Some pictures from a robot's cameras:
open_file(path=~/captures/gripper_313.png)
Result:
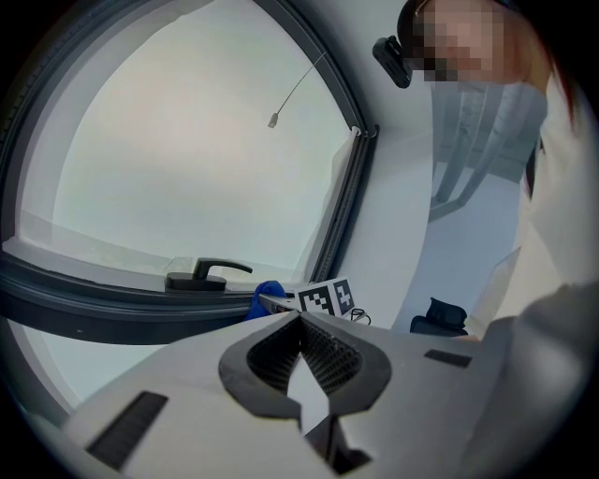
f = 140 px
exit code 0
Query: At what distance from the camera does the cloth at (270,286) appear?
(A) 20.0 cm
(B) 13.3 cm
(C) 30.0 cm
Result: C
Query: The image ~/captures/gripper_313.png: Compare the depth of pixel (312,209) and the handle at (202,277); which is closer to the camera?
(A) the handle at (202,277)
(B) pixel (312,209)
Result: A
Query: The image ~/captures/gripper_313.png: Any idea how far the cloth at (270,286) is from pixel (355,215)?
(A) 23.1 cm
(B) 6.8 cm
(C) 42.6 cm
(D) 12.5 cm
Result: C
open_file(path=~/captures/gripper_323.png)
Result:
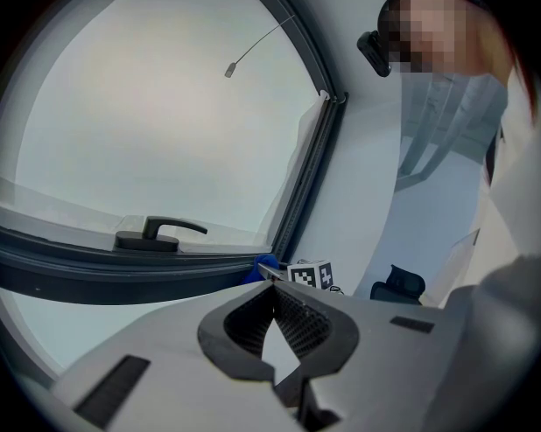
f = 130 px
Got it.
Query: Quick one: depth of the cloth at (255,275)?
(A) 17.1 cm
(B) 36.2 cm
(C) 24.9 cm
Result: B
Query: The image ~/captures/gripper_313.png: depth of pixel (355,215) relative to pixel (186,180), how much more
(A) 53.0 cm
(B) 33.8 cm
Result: B
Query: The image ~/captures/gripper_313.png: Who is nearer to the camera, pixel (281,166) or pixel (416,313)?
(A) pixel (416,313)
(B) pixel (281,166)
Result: B
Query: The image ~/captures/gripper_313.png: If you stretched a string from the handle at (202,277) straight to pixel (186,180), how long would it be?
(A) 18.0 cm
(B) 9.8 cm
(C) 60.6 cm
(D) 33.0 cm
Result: A
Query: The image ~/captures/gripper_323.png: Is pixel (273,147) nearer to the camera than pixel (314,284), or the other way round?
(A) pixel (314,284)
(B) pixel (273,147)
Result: A
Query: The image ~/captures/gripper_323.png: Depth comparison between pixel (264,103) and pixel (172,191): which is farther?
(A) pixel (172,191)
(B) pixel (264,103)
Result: B
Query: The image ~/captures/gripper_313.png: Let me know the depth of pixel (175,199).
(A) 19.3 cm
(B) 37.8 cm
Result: A
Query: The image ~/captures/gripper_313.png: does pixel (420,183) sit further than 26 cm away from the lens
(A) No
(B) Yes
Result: B
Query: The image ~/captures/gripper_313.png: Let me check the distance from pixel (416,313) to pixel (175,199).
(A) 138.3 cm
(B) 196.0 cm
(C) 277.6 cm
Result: A
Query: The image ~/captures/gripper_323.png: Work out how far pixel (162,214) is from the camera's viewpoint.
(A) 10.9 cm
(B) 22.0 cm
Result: B
